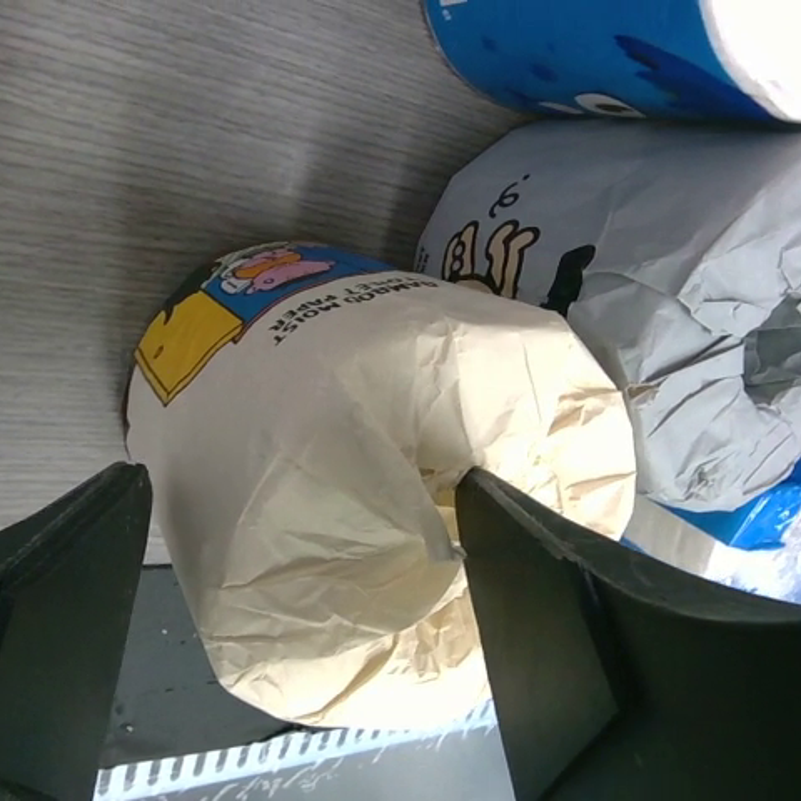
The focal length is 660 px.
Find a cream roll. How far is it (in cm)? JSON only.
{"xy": [331, 401], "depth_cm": 12.8}
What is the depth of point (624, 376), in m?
0.158
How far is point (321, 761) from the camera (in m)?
0.341
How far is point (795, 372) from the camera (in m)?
0.185
